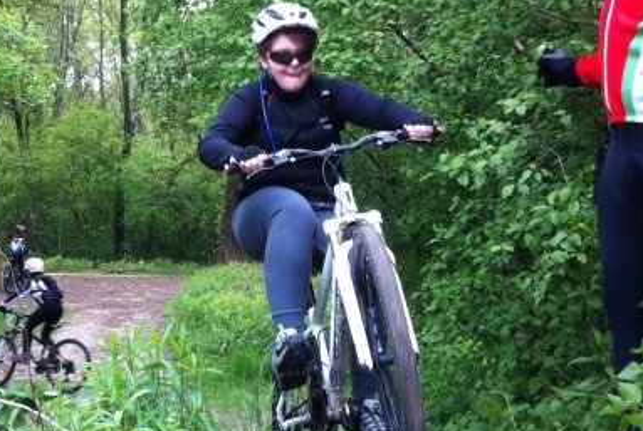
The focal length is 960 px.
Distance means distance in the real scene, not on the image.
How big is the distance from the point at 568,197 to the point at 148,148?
29.5 meters

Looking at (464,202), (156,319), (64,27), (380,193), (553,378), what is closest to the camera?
(553,378)

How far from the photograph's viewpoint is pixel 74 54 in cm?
3805

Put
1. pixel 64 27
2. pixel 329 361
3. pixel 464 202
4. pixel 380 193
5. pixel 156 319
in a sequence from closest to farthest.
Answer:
pixel 329 361
pixel 464 202
pixel 380 193
pixel 156 319
pixel 64 27

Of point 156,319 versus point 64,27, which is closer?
point 156,319

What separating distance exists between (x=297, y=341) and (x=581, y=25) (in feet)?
5.69

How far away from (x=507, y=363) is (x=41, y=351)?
21.9ft

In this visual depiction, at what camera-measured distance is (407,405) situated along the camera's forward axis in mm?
2952

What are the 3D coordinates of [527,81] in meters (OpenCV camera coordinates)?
(0.82, -0.54, 3.91)

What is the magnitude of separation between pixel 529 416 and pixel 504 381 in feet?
1.59

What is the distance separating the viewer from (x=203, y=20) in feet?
30.7

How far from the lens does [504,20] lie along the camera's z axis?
4.24 meters

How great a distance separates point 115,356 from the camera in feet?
10.7

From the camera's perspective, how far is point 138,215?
105ft

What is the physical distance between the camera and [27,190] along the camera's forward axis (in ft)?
104

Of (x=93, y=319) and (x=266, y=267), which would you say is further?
(x=93, y=319)

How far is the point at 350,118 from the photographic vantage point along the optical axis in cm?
385

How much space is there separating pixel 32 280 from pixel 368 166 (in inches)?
142

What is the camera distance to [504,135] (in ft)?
12.2

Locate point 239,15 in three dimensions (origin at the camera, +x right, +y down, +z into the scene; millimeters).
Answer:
(-781, -1887, 9095)

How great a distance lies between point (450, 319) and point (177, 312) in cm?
871

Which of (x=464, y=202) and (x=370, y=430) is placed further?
(x=464, y=202)

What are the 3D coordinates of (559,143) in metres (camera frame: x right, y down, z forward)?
(0.94, -0.29, 3.88)
